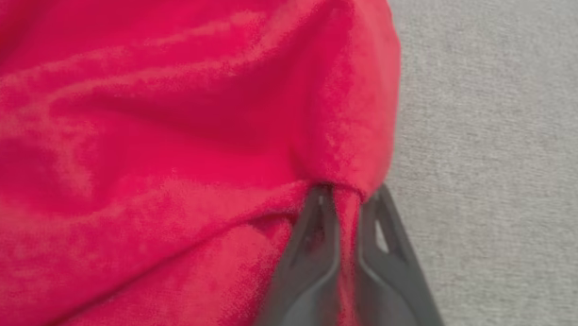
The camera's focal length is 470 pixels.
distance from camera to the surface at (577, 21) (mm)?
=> About 243 millimetres.
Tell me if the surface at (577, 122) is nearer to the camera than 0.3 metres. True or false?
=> True.
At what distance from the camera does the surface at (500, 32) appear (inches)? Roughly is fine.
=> Looks like 9 inches.
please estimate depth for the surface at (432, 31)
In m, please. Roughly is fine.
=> About 0.21 metres.
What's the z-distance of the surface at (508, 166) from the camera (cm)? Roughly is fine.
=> Approximately 17 centimetres.
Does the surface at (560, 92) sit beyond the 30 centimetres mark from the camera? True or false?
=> False.
